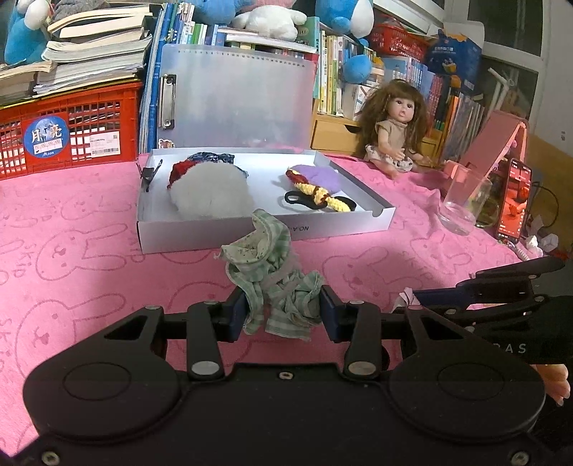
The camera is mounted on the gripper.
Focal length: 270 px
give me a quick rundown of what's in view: A black gripper is over a pink surface near a crumpled pale grey item, with a shallow white box of soft items behind it and books, plush toys and a doll at the back.
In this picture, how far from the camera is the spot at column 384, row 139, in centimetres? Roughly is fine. 56 cm.
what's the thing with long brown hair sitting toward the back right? It's a doll in a light-coloured outfit.
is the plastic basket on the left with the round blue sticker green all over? No, that basket is orange-red.
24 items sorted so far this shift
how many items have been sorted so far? 24 items
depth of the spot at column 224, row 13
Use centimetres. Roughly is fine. 41 cm.
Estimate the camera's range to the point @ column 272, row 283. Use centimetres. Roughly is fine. 14 cm.
